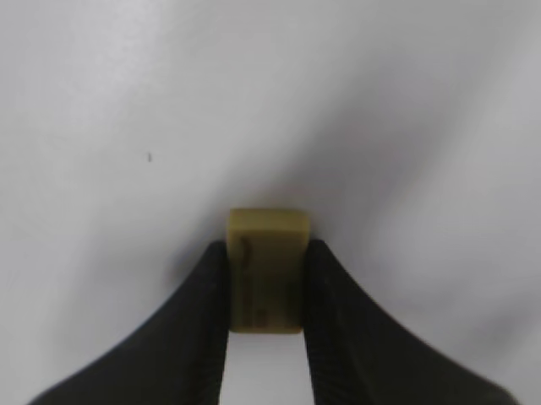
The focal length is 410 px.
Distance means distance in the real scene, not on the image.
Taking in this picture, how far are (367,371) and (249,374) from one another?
0.287ft

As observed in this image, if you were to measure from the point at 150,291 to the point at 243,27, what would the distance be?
80 mm

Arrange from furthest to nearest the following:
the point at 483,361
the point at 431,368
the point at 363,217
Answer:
the point at 483,361 → the point at 363,217 → the point at 431,368

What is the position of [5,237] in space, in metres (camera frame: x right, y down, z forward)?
(-0.074, 0.014, 0.116)

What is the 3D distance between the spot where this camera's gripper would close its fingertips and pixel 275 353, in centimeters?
3.3

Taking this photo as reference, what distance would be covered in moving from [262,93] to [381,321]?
0.06m

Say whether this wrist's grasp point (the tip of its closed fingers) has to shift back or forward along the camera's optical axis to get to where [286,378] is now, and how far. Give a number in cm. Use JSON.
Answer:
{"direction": "forward", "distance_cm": 2.0}

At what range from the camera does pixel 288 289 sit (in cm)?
11.0

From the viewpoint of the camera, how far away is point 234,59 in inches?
3.92

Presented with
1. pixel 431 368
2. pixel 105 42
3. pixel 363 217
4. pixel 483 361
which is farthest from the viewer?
pixel 483 361

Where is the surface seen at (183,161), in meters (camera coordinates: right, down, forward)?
(-0.024, -0.007, 0.109)

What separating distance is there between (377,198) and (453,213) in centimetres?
2.2

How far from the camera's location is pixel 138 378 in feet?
0.20

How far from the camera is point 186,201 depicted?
11.4 centimetres

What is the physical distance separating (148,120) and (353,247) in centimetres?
6.7

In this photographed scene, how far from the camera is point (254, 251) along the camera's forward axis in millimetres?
106

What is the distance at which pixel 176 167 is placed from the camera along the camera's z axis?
11.0 centimetres

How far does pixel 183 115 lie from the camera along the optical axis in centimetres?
10.4

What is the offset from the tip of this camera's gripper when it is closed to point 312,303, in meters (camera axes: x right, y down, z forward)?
(0.011, 0.003, -0.020)

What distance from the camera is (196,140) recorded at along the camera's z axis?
0.11m

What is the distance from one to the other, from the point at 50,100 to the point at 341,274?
8.2 cm

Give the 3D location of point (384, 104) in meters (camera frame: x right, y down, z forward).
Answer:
(0.028, -0.021, 0.105)

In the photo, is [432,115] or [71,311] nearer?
[432,115]

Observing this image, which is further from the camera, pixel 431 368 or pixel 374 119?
pixel 374 119

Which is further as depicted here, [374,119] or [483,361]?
[483,361]

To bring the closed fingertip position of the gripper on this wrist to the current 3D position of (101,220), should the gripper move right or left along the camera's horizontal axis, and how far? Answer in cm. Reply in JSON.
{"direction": "left", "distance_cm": 4.6}

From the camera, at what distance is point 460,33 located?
0.10m
